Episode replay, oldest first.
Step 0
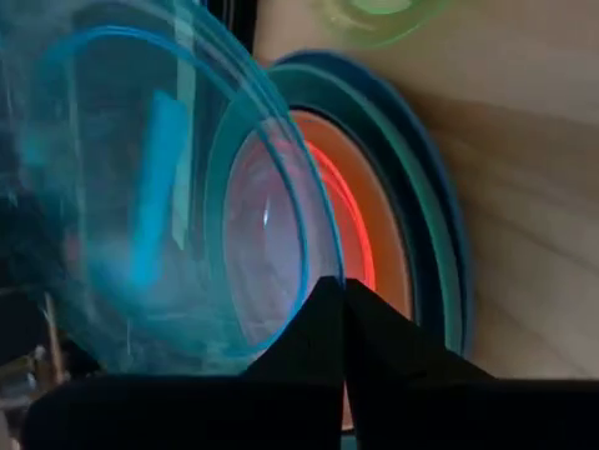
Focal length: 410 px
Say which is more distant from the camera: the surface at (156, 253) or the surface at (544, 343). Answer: The surface at (544, 343).
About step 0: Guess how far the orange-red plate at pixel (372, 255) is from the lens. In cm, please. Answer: 18.5 centimeters.
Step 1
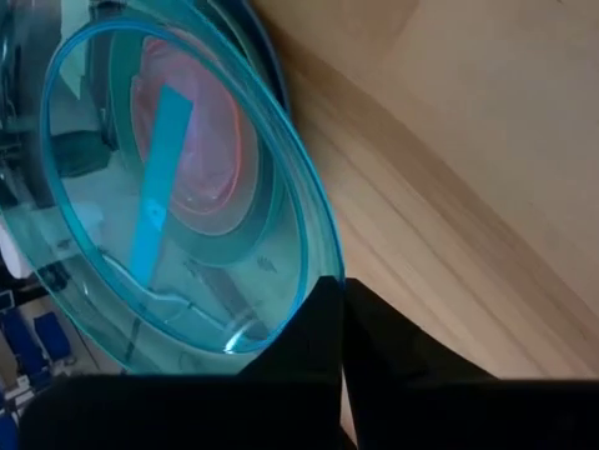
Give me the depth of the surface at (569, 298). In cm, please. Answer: 22.2 centimeters.
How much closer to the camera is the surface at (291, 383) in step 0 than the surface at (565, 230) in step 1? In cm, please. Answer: 17.8 centimeters.
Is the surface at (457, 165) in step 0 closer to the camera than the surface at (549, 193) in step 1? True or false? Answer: True.
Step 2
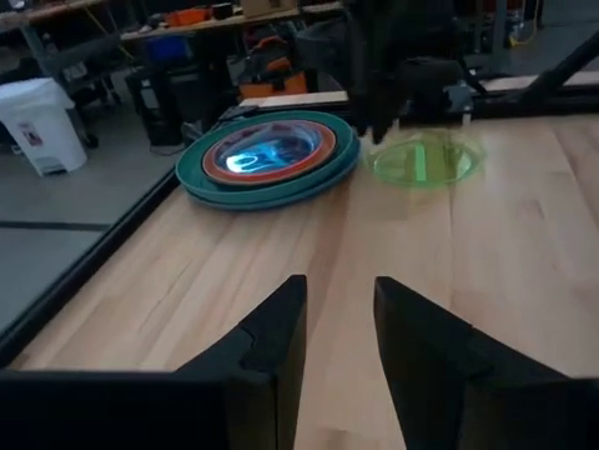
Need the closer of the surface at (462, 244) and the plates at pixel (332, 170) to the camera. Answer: The surface at (462, 244).
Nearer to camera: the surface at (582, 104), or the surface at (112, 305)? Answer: The surface at (112, 305).
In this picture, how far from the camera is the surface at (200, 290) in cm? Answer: 41.0 centimeters.
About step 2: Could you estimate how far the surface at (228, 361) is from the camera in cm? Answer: 6.2 centimeters.
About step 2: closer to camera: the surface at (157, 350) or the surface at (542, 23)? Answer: The surface at (157, 350).
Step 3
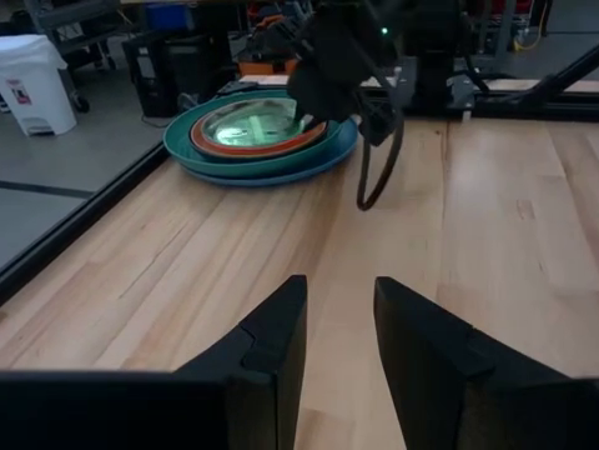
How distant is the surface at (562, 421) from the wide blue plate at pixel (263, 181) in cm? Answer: 45.7 centimeters.
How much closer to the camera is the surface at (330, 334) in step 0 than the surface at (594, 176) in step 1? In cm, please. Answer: 12.5 centimeters.
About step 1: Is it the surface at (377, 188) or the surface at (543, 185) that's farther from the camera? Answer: The surface at (377, 188).
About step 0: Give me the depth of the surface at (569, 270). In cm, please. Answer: 14.6 centimeters.
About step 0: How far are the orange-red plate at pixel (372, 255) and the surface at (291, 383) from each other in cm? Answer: 15.4 centimeters.
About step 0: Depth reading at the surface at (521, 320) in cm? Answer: 16.4 centimeters.
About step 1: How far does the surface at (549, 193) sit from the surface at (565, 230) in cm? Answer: 2.2 centimeters.
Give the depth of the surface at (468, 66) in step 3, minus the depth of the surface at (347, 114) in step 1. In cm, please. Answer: 33.5 centimeters.
